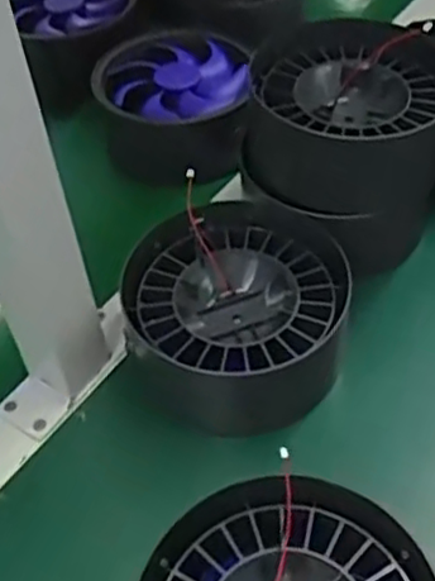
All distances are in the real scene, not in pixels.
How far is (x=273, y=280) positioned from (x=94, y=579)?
0.674ft

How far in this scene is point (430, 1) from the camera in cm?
96.1

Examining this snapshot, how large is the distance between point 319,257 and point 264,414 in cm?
10.6

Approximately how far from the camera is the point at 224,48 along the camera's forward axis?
0.686 metres

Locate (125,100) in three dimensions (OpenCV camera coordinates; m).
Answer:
(-0.074, -0.153, 0.633)

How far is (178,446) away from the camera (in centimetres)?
49.5

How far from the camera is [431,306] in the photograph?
553 mm

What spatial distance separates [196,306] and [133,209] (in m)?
0.233

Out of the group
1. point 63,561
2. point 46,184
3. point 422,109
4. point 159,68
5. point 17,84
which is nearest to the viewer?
point 17,84

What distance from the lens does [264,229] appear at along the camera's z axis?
53.9 centimetres

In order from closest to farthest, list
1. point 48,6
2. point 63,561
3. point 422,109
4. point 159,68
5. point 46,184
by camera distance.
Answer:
1. point 46,184
2. point 63,561
3. point 422,109
4. point 159,68
5. point 48,6

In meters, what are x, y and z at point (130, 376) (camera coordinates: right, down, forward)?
(-0.055, 0.054, 0.513)

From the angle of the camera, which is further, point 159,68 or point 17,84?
point 159,68

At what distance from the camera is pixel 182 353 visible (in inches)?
18.78

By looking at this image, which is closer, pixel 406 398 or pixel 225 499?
pixel 225 499

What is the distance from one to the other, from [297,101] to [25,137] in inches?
8.47

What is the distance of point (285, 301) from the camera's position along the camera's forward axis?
0.517 metres

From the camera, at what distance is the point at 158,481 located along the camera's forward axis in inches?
18.94

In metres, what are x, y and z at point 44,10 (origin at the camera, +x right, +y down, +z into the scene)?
(-0.170, -0.274, 0.767)

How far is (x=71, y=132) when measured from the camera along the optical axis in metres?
0.693

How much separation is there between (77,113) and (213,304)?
0.259 m

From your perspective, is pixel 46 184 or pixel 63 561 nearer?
pixel 46 184

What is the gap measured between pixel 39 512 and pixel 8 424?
0.064m
